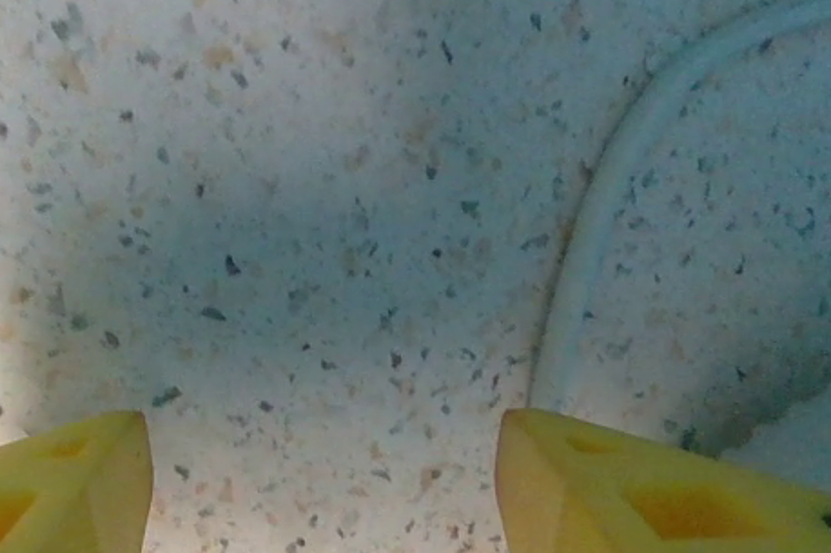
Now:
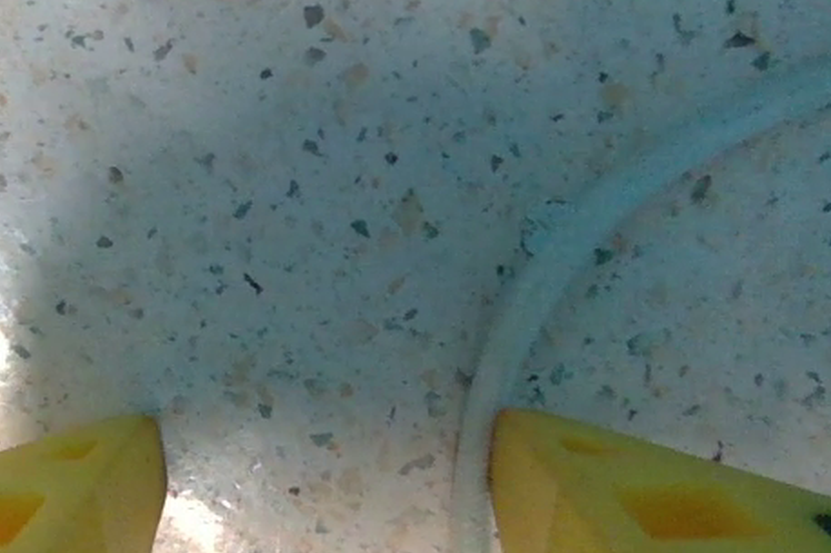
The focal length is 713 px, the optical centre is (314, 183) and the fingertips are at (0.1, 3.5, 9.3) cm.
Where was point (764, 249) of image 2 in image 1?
[798, 103]
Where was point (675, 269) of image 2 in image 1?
[740, 103]
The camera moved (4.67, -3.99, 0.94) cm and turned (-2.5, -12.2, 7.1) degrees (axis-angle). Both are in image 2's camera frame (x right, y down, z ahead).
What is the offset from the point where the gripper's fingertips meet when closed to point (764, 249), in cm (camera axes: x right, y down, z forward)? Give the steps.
Match in image 1: (798, 103)
Lens distortion: small
Without the rotation = (798, 103) rotated by (2.5, 12.2, -7.1) degrees = (1047, -30)
Disparity in x = 1047 - 764 = 283 px
Pixels from centre = 1047 - 314 = 733 px
Depth = (focal length * move right - pixels from centre * move ahead) / disparity = (713 * 4.67 - 733 * 0.94) / 283 = (3329.71 - 689.02) / 283 = 2640.69 / 283 = 9.3 cm
Right of the camera = (x - centre x) * depth / focal length = (764 - 314) * 9.3 / 713 = 5.9 cm
Down from the camera = (y - centre y) * depth / focal length = (249 - 183) * 9.3 / 713 = 0.9 cm
Offset = (right, down, depth) - fingertips = (5.9, 0.9, 9.3) - (0.1, 3.5, 9.3) = (5.8, -2.6, 0.0) cm
Between the fingers? no
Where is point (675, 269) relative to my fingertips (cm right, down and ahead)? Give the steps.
Match in image 1: (740, 103)
Lens distortion: small
Without the rotation = (740, 103) rotated by (2.5, 12.2, -7.1) degrees = (966, -18)
Disparity in x = 966 - 675 = 291 px
Pixels from centre = 966 - 314 = 652 px
Depth = (focal length * move right - pixels from centre * move ahead) / disparity = (713 * 4.67 - 652 * 0.94) / 291 = (3329.71 - 612.88) / 291 = 2716.83 / 291 = 9.3 cm
Right of the camera = (x - centre x) * depth / focal length = (675 - 314) * 9.3 / 713 = 4.7 cm
Down from the camera = (y - centre y) * depth / focal length = (269 - 183) * 9.3 / 713 = 1.1 cm
Offset = (right, down, depth) - fingertips = (4.7, 1.1, 9.3) - (0.1, 3.5, 9.3) = (4.6, -2.4, 0.0) cm
Between the fingers? no
